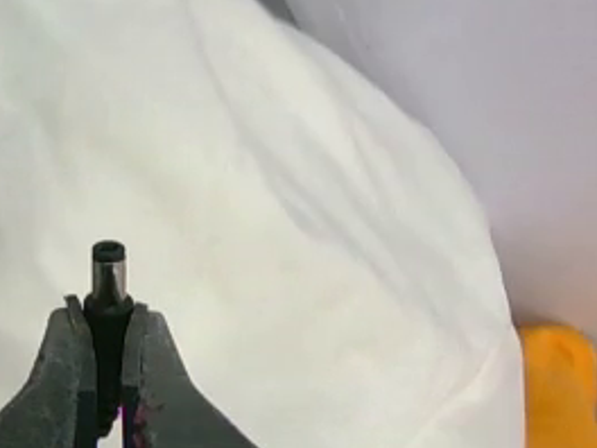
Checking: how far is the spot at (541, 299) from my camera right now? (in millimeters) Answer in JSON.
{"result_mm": 476}
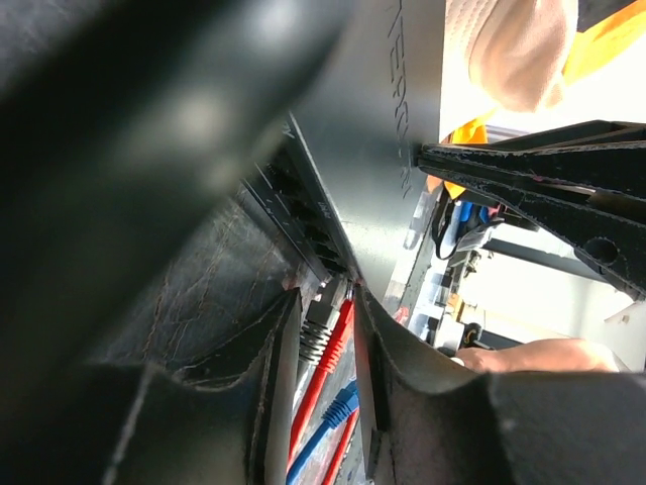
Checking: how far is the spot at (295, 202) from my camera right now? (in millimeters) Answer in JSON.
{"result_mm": 101}
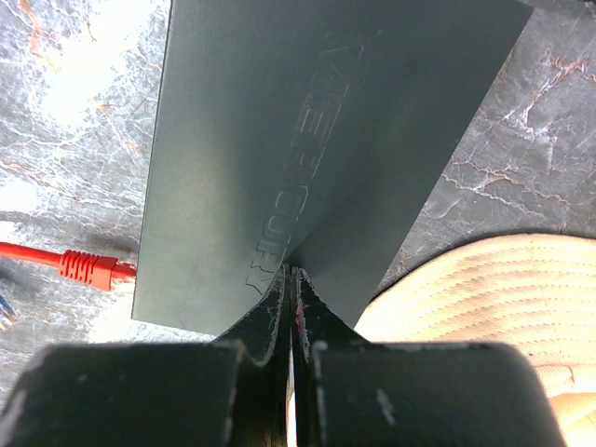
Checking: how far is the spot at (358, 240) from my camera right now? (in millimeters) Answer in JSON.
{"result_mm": 143}
